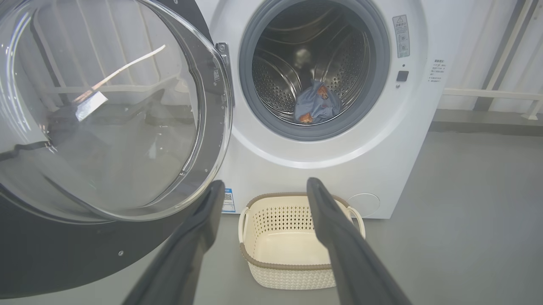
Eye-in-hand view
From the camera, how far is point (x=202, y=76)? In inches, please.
13.5 inches
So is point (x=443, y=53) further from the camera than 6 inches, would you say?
Yes
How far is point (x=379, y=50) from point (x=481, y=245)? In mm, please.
609 millimeters
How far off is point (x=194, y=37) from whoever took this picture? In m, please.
0.307 meters
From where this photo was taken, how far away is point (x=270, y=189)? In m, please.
0.603 meters
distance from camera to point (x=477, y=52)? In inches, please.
44.1 inches
